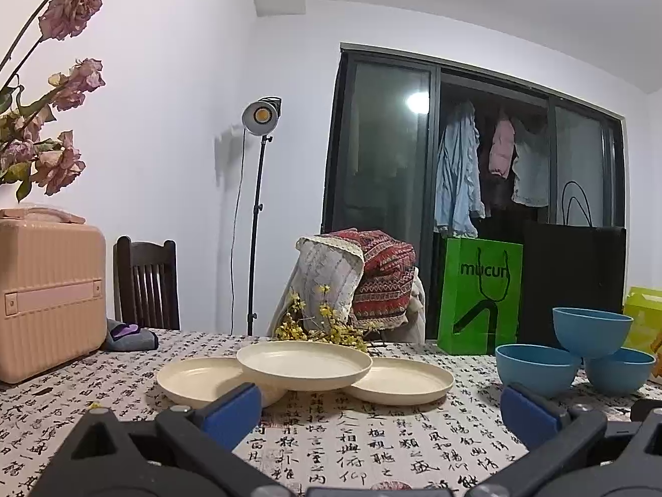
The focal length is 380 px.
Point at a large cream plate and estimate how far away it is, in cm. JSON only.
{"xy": [291, 365], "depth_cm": 54.7}
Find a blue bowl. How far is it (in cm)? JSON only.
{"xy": [543, 370], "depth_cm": 51.3}
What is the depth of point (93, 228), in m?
0.52
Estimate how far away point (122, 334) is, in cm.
64.8
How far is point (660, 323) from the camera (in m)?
0.64
